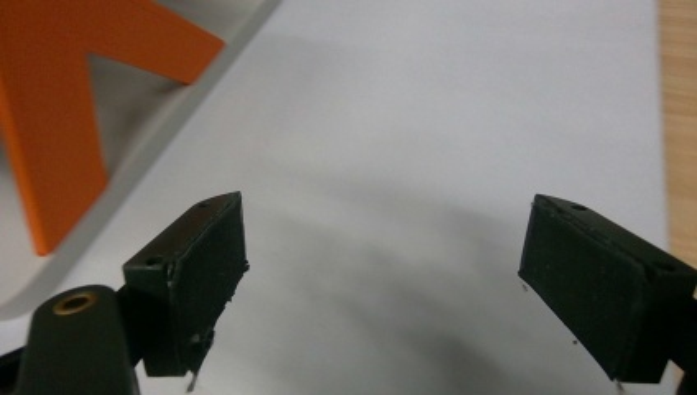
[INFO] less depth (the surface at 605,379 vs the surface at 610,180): The surface at 605,379.
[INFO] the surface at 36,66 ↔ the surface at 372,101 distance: 14 centimetres.
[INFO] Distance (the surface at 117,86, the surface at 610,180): 27 centimetres.
